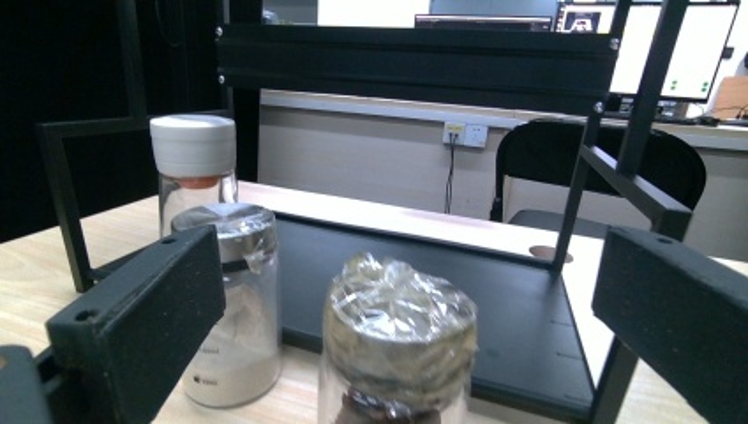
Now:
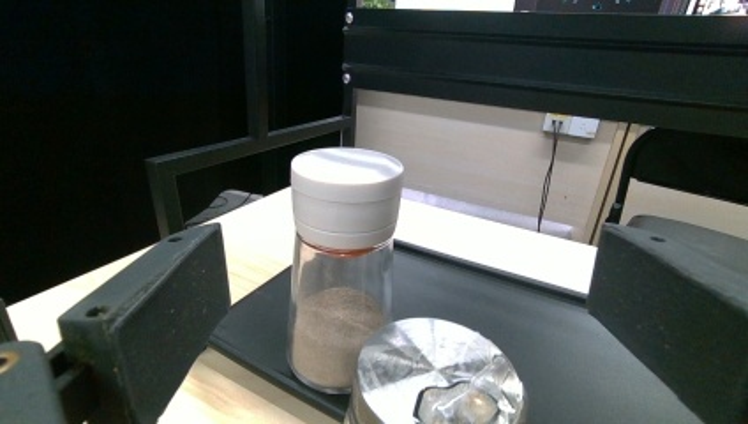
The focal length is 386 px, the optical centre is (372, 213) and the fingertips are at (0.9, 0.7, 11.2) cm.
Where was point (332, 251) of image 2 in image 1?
[185, 179]
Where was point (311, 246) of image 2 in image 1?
[168, 178]
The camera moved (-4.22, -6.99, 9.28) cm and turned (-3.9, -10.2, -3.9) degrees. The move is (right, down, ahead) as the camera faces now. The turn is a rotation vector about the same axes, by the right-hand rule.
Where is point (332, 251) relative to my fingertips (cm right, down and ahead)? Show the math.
In image 1: (185, 179)
Lens distortion: small
Corrected for the turn = (185, 179) rotated by (3.9, 10.2, 3.9) degrees = (266, 146)
Disparity in y = 146 - 251 = -105 px
Pixels from centre = 146 - 213 = -67 px
Depth = (focal length * move down - pixels from centre * move ahead) / disparity = (386 * (-6.99) - (-67) * 9.28) / (-105) = (-2698.14 - (-621.76)) / (-105) = -2076.38 / (-105) = 19.8 cm
Right of the camera = (x - centre x) * depth / focal length = (332 - 372) * 19.8 / 386 = -2.1 cm
Down from the camera = (y - centre y) * depth / focal length = (251 - 213) * 19.8 / 386 = 1.9 cm
Offset = (right, down, depth) - fingertips = (-2.1, 1.9, 19.8) - (0.9, 0.7, 11.2) = (-3.0, 1.2, 8.6) cm
If I closed now, would that point be between the fingertips? no
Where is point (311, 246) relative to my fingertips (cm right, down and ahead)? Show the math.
In image 1: (168, 178)
Lens distortion: small
Corrected for the turn = (168, 178) rotated by (3.9, 10.2, 3.9) degrees = (251, 144)
Disparity in y = 144 - 246 = -102 px
Pixels from centre = 144 - 213 = -69 px
Depth = (focal length * move down - pixels from centre * move ahead) / disparity = (386 * (-6.99) - (-69) * 9.28) / (-102) = (-2698.14 - (-640.32)) / (-102) = -2057.82 / (-102) = 20.2 cm
Right of the camera = (x - centre x) * depth / focal length = (311 - 372) * 20.2 / 386 = -3.2 cm
Down from the camera = (y - centre y) * depth / focal length = (246 - 213) * 20.2 / 386 = 1.7 cm
Offset = (right, down, depth) - fingertips = (-3.2, 1.7, 20.2) - (0.9, 0.7, 11.2) = (-4.1, 1.0, 9.0) cm
If I closed now, would that point be between the fingertips? no
